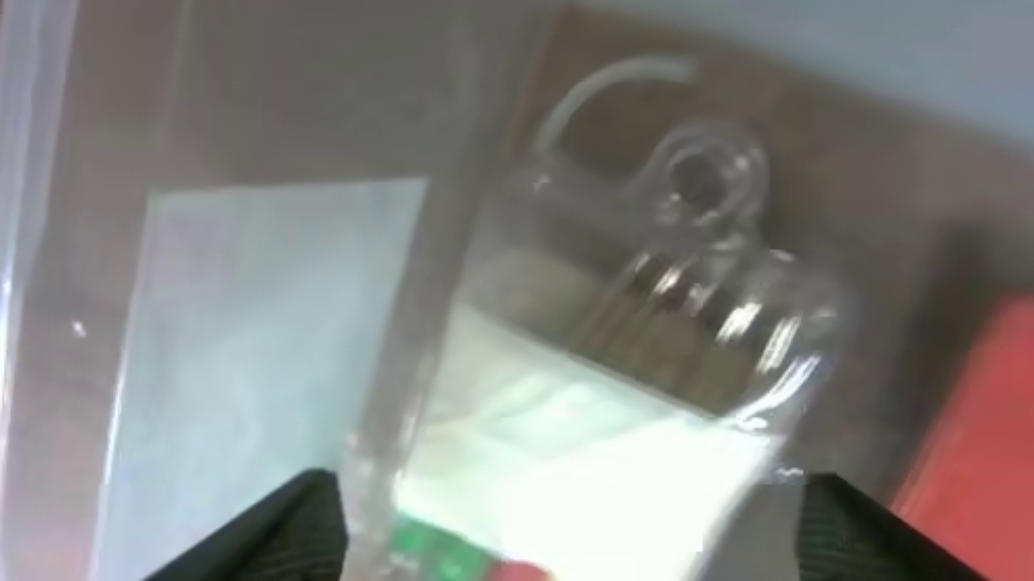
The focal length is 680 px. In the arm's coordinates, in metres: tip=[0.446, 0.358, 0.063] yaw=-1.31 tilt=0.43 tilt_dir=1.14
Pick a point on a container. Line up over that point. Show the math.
Container: at (296, 51)
Going straight down, the gripper lands at: (629, 409)
Gap right in the image ≈ -0.099 m
Gap up in the image ≈ 0.074 m
Image right, in the arm's axes = (cos(yaw), sin(yaw)) = (cos(-1.31), sin(-1.31)) = (0.258, -0.966)
Image up, in the arm's axes = (-sin(yaw), cos(yaw)) = (0.966, 0.258)
Move = gap right · image right + gap up · image up = -0.099 · (0.258, -0.966) + 0.074 · (0.966, 0.258) = (0.046, 0.115) m
Goal = tip + move = (0.446, 0.358) + (0.046, 0.115) = (0.492, 0.473) m
Distance to move = √(0.046² + 0.115²) = 0.124 m
Lined up already (within 0.02 m)? 0.124 ≥ 0.02, so no
